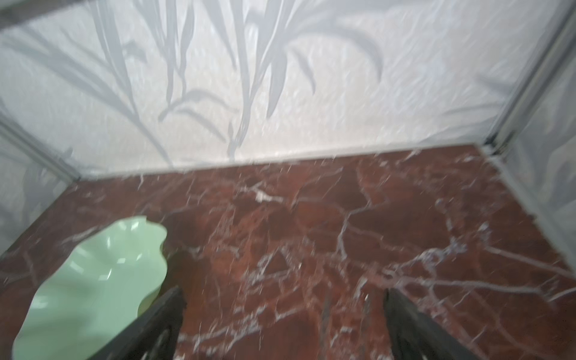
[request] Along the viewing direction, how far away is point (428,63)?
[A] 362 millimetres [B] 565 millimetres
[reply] A
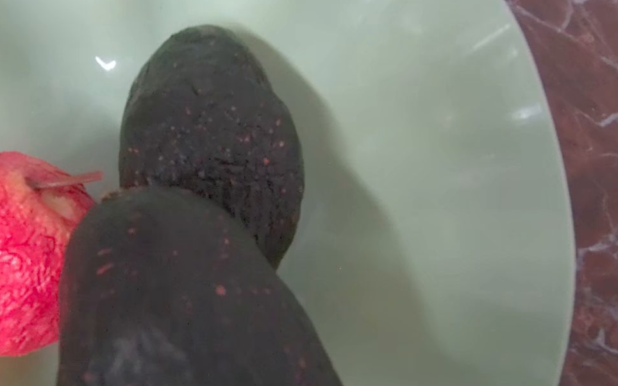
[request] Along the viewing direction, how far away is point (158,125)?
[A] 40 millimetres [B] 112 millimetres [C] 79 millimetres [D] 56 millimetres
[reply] B
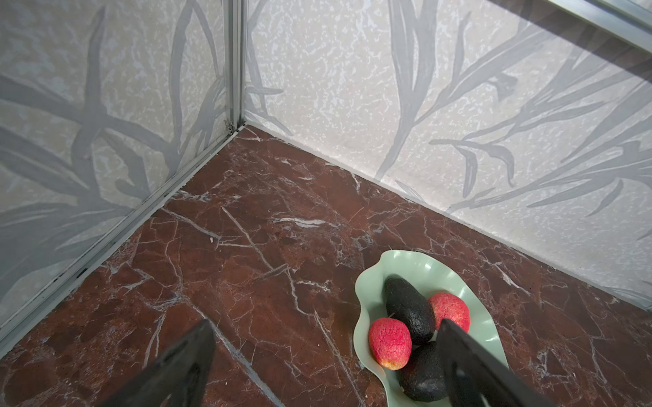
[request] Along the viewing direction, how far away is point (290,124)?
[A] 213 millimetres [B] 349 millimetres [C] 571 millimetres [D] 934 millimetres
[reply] C
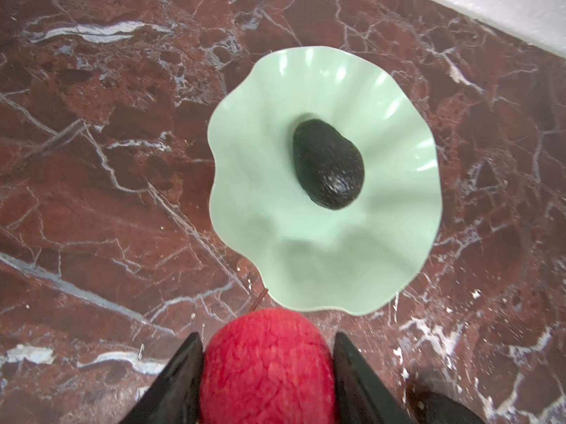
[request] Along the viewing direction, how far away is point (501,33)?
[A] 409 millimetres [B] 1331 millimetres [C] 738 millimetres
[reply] A
